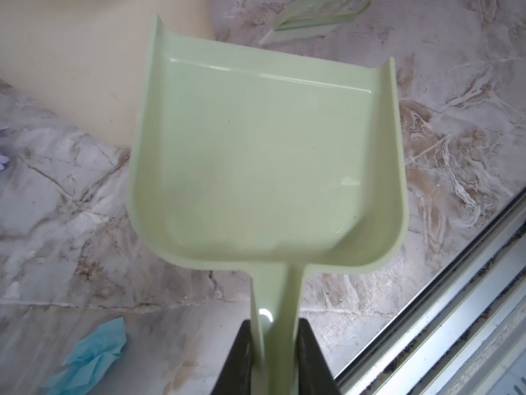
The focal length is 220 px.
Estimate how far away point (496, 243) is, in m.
0.256
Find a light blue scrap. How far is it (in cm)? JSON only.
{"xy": [93, 356], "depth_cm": 22.0}
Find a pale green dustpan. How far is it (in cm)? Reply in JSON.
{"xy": [260, 153], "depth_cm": 12.2}
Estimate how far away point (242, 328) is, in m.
0.081
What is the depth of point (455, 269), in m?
0.251
